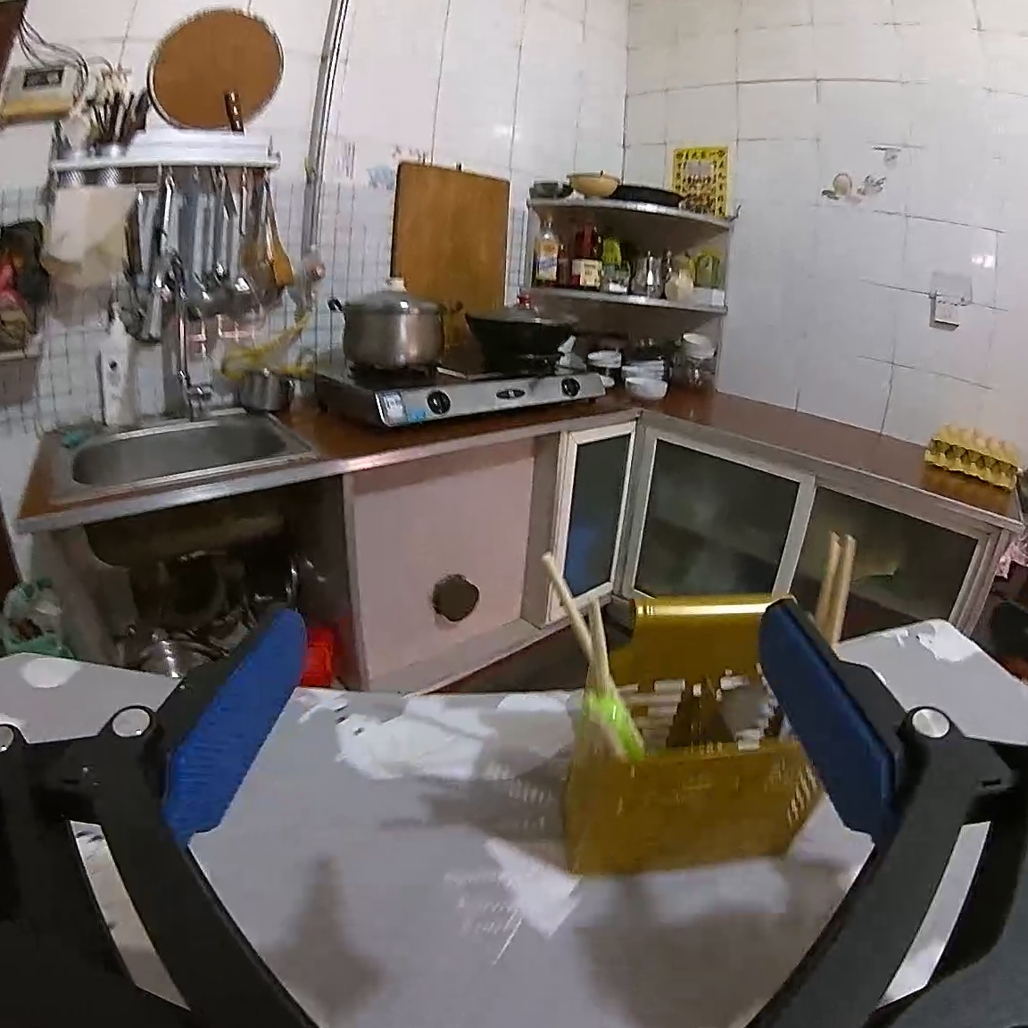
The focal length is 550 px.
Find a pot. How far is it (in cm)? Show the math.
Position in the image: (393, 329)
Endpoints: (343, 345), (443, 311)
Size in the image = √((443 - 343)² + (345 - 311)²) = 106 px
Actual size ≈ 24.7 cm
Depth = focal length · actual size / size in the image = 550 · 24.7 / 106 = 128.2 cm
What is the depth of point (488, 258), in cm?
175.3
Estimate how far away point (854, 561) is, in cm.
121.5
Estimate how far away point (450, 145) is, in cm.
155.0
